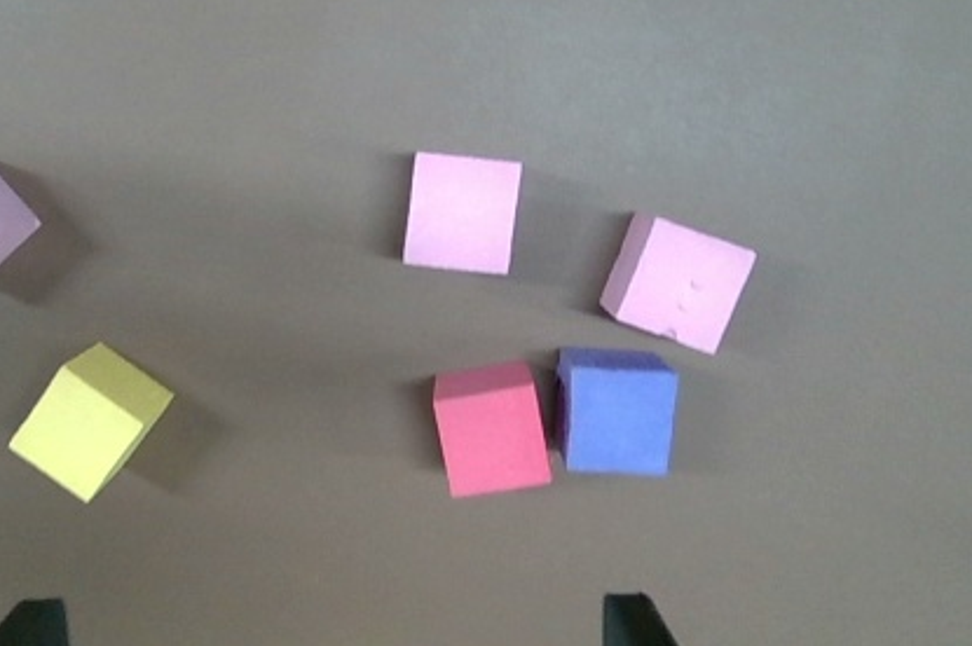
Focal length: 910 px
What three-part shift, in the hand's frame, reaches the pink block at (678, 279)? In m, please. No need to be exact.
Answer:
0.17 metres to the right, 0.02 metres up and 0.34 metres forward.
gap between jaw tips and the pink cube at (490, 424)? In m, please. No need to be exact.
Answer:
0.36 metres.
Distance from the jaw tips to the yellow block at (99, 403) along the approach axis? In m, please. No need to be exact.
Answer:
0.36 metres.
Before grasping the yellow block at (99, 403), should you move the gripper right? True or false?
Answer:
False.
